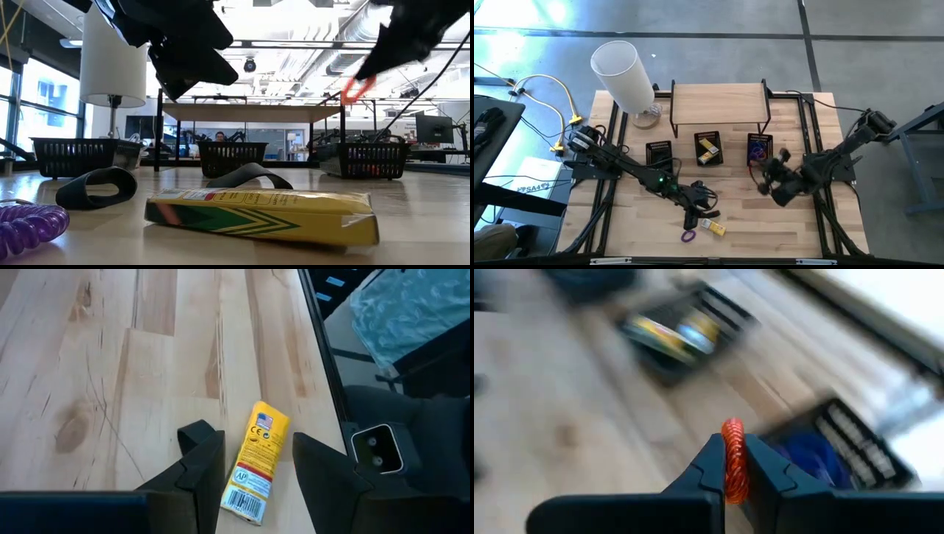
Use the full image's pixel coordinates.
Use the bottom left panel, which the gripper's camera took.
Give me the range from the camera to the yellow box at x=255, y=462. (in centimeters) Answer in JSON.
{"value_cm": 19.0}
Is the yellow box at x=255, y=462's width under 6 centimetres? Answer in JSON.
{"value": true}
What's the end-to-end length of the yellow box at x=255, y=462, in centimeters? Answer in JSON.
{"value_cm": 9.6}
